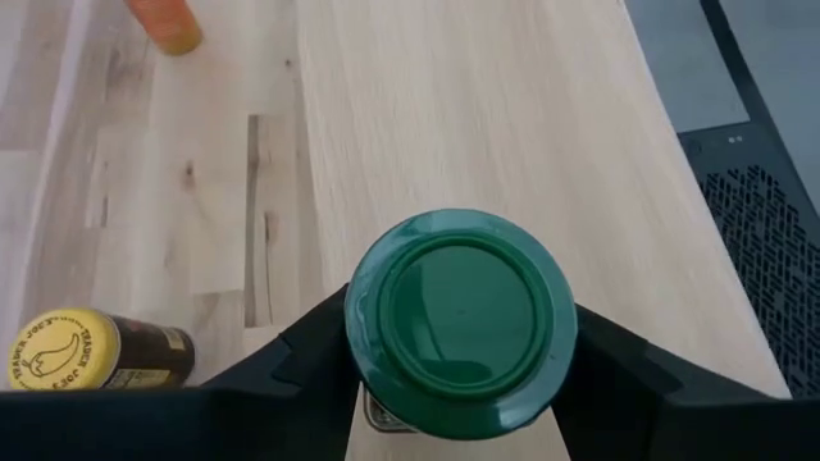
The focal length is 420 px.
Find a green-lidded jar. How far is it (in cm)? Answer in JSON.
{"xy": [463, 322], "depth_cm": 7.7}
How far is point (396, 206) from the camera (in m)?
0.203
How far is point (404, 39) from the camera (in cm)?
23.8
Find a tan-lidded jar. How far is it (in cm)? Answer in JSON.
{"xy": [81, 350], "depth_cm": 21.1}
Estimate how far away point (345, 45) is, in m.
0.235
